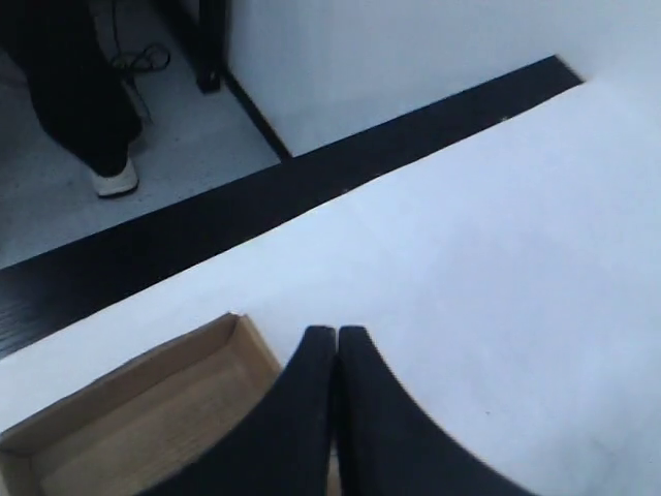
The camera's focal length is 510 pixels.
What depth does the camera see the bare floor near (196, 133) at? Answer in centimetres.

Approx. 137.0 centimetres

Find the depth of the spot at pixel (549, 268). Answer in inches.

Approx. 18.7 inches

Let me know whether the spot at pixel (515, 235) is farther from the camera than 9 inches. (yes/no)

Yes

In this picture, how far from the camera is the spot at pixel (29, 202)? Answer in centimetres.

Approx. 116.0 centimetres

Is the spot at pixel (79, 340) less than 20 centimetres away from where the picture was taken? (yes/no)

No

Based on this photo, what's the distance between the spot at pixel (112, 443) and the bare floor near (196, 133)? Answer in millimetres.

Approx. 1138 millimetres

